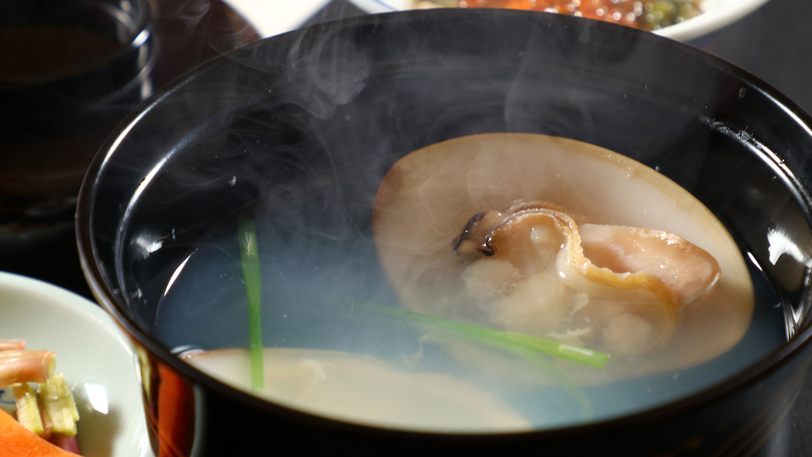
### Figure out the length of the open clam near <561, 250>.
2.5 inches.

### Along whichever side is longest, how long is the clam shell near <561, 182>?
2.6 inches.

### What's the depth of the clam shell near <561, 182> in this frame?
6.6 inches.

